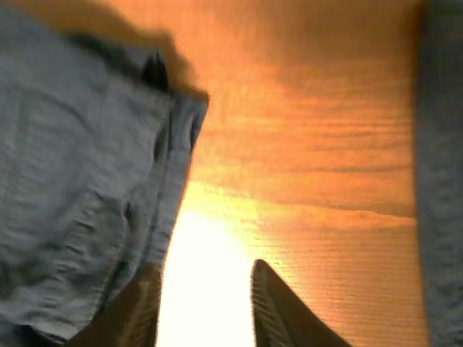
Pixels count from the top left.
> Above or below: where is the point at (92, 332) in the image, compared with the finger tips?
Below.
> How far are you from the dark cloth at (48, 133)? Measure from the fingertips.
229 millimeters.
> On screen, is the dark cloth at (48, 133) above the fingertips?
Yes.
